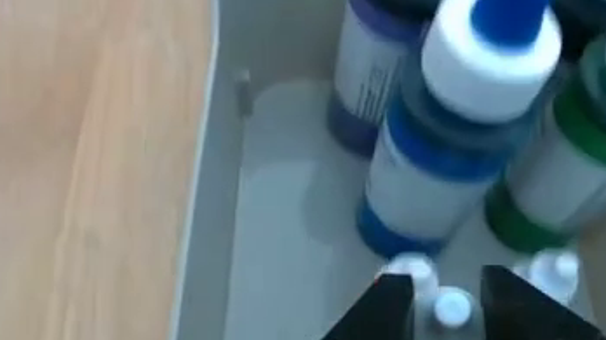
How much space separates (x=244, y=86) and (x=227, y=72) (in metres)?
0.03

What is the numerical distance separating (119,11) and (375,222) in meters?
0.14

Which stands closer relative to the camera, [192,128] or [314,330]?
[314,330]

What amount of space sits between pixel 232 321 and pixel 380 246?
0.05 meters

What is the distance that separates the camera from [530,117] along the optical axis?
0.415 ft

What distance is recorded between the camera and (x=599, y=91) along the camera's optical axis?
0.425 ft

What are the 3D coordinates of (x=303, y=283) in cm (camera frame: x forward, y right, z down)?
(18.3, 0.1, 3.6)

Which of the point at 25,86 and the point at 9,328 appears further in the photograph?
the point at 25,86

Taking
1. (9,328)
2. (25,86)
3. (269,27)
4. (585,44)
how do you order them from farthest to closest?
(25,86), (269,27), (9,328), (585,44)

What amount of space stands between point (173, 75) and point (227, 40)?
61mm

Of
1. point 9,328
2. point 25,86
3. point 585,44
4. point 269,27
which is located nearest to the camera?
point 585,44

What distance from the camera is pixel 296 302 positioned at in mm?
179

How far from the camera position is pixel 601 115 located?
0.13 m

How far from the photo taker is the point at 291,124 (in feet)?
0.71

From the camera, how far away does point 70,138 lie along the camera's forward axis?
209 millimetres

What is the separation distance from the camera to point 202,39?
0.24 m

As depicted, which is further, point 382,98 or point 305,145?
point 305,145

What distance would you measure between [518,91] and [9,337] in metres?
0.15

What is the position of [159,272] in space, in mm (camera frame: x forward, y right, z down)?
(184, -44, 32)

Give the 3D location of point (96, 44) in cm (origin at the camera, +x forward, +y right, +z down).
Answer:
(23.2, -7.7, -4.7)

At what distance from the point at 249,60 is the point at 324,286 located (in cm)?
8.1

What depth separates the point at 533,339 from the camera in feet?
0.23

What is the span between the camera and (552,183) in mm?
156
